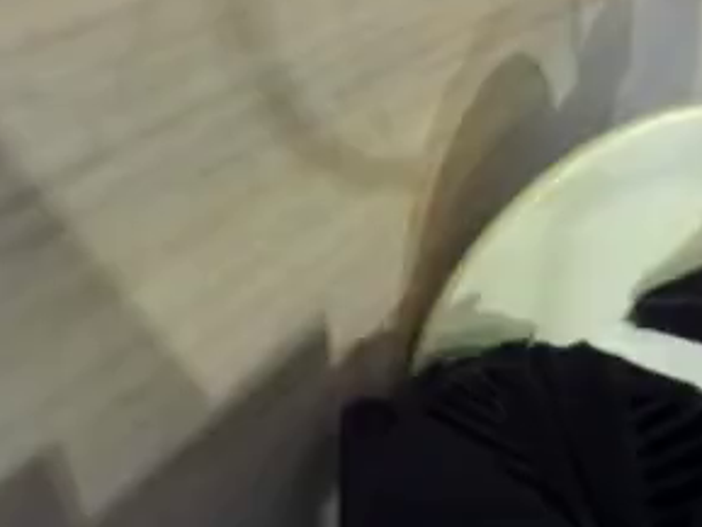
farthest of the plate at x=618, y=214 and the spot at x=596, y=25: the spot at x=596, y=25
